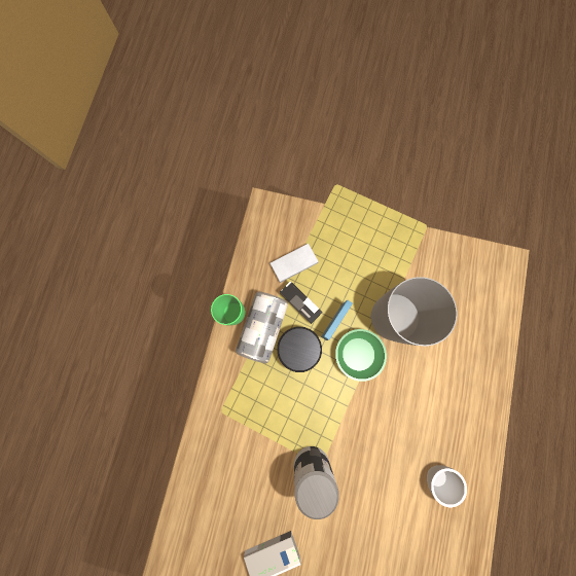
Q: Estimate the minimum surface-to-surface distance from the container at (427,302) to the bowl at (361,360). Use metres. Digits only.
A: 0.007
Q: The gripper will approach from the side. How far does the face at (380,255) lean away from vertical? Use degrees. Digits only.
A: 90
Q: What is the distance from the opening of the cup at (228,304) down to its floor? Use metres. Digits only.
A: 0.078
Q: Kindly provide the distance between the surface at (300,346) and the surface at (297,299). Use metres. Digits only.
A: 0.089
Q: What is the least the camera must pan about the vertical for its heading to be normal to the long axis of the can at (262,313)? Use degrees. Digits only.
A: 72
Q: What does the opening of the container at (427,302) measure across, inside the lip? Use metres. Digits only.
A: 0.106
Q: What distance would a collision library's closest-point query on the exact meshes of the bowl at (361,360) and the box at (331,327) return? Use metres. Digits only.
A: 0.019
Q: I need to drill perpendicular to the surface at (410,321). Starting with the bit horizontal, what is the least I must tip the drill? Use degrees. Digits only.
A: 90
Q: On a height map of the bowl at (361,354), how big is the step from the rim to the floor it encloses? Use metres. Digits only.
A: 0.021
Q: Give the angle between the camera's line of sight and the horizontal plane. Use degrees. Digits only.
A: 80
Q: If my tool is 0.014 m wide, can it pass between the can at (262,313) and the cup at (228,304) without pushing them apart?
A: No.
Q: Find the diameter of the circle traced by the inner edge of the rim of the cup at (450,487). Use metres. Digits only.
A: 0.052
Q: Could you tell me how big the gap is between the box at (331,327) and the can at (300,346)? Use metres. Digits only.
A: 0.007
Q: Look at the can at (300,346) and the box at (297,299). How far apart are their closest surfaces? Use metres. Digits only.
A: 0.012
